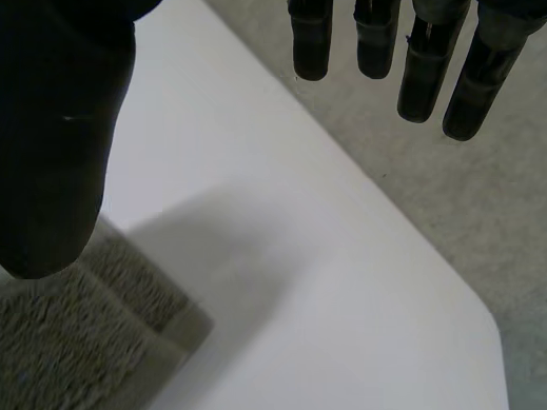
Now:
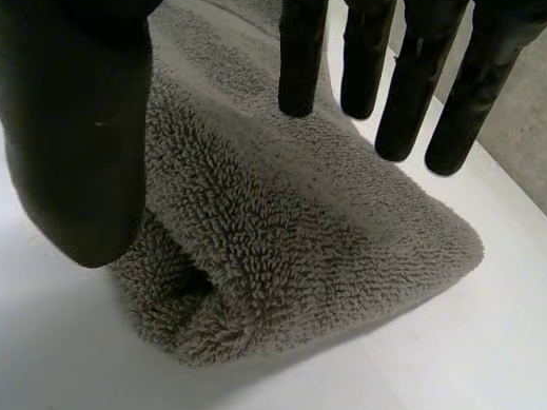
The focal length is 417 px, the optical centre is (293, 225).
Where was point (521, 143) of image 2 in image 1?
[255, 10]
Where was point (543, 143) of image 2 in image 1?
[276, 7]
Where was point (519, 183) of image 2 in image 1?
[260, 58]
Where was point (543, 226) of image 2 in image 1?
[275, 101]
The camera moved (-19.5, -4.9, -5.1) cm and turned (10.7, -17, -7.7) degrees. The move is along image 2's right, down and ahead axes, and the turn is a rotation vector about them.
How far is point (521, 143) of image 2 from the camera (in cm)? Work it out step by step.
Same point in image 1: (255, 10)
Lens distortion: small
With the camera's turn undone = (255, 10) rotated by (-10.7, 17, 7.7) degrees = (401, 102)
Disparity in x = 401 − 521 = -120 px
Pixels from centre = 401 − 293 = 108 px
Depth = (focal length × move right − pixels from centre × move ahead) ÷ disparity = (417 × (-19.5) − 108 × (-5.1)) ÷ (-120) = (-8131.5 − (-550.8)) ÷ (-120) = -7580.7 ÷ (-120) = 63.2 cm
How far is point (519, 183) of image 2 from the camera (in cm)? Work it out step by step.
Same point in image 1: (260, 58)
Lens distortion: small
With the camera's turn undone = (260, 58) rotated by (-10.7, 17, 7.7) degrees = (401, 145)
Disparity in x = 401 − 519 = -118 px
Pixels from centre = 401 − 293 = 108 px
Depth = (focal length × move right − pixels from centre × move ahead) ÷ disparity = (417 × (-19.5) − 108 × (-5.1)) ÷ (-118) = (-8131.5 − (-550.8)) ÷ (-118) = -7580.7 ÷ (-118) = 64.2 cm
